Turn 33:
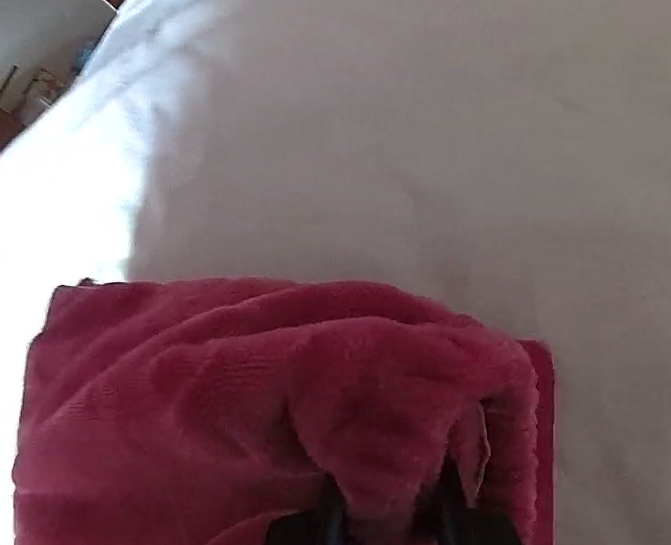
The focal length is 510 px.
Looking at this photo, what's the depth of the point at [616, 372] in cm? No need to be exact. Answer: 19 cm
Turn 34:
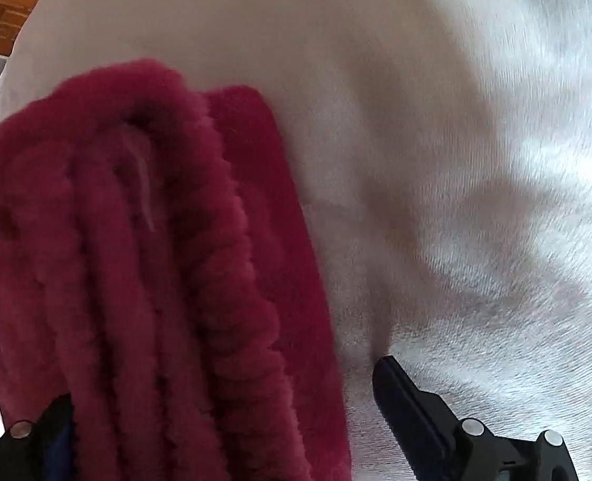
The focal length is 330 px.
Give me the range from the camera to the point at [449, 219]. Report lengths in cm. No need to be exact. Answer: 11 cm
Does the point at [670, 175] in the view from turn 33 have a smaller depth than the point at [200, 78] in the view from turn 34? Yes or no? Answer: no
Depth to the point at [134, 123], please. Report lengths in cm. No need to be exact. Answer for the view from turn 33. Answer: 47 cm
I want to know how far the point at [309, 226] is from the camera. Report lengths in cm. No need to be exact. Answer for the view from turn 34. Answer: 13 cm
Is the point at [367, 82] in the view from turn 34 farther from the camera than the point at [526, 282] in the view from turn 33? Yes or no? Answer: no
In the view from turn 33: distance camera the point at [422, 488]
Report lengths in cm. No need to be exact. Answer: 11 cm
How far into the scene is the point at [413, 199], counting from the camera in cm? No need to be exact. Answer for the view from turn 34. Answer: 11 cm
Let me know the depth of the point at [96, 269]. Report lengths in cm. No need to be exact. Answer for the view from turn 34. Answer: 8 cm
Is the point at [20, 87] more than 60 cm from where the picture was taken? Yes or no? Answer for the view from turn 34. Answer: no
